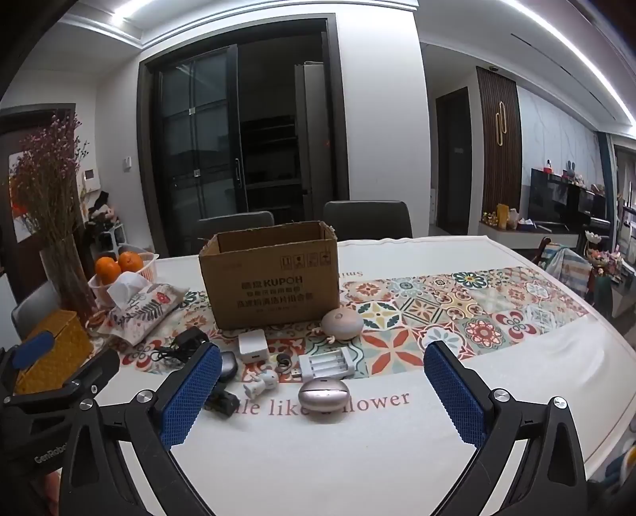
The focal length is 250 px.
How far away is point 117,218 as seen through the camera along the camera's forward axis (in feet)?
4.91

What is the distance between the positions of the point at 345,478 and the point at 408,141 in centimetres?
173.1

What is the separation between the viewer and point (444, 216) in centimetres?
341.4

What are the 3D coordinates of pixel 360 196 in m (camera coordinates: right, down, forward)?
(0.256, -0.511, 1.563)

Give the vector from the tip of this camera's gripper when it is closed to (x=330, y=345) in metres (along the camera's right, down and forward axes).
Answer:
(0.012, 0.079, 0.253)

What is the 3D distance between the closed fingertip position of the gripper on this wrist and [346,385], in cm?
18.8

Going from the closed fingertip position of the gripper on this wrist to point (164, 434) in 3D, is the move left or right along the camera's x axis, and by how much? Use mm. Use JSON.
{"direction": "left", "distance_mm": 53}

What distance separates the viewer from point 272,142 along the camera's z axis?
5.732ft

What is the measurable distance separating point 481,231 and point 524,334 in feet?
8.48

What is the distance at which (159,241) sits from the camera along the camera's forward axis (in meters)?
1.67

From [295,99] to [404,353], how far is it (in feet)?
6.28

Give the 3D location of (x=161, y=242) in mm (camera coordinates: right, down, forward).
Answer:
(-1315, -256, 1692)

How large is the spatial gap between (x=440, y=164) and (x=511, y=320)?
3.71 m

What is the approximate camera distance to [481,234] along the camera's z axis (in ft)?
7.80

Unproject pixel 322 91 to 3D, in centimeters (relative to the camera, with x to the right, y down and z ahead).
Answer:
(0.8, -132.2, 141.7)

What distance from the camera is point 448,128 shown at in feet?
9.00

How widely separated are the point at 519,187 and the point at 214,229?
3.30m

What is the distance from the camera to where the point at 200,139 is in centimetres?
143.6

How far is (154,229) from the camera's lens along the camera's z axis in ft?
5.24

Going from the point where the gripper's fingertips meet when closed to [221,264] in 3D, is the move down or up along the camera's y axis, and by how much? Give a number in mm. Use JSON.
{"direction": "up", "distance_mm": 50}

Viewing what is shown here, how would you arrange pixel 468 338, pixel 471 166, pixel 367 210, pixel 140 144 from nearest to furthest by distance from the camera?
pixel 468 338
pixel 367 210
pixel 140 144
pixel 471 166

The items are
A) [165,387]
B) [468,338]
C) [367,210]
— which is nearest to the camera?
[165,387]

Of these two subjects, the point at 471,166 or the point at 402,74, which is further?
the point at 471,166

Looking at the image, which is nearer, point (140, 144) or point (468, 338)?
point (468, 338)

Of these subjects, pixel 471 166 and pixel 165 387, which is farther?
pixel 471 166

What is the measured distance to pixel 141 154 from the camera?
132.3 cm

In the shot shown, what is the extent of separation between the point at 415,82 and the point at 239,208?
156.7cm
